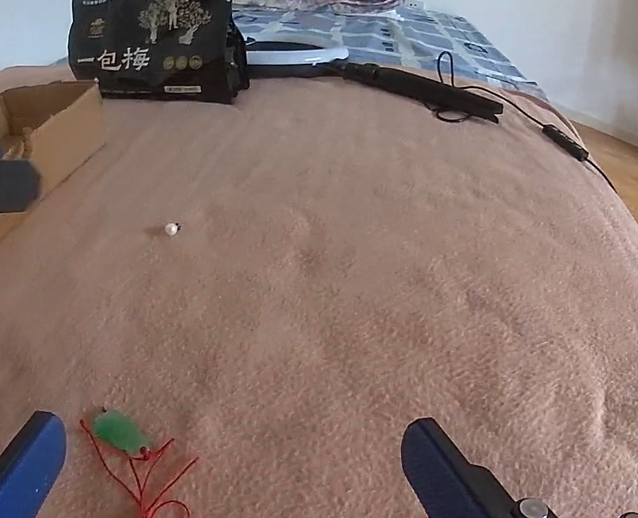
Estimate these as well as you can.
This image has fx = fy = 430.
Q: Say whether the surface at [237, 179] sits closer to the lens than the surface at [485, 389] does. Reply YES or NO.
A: NO
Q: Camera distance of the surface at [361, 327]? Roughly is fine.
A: 234 millimeters
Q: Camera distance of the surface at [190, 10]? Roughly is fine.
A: 420 millimeters
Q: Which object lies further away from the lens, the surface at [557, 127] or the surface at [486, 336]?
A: the surface at [557, 127]
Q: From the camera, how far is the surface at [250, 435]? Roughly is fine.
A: 179 millimeters
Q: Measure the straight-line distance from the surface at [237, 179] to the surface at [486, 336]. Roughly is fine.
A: 219 millimeters
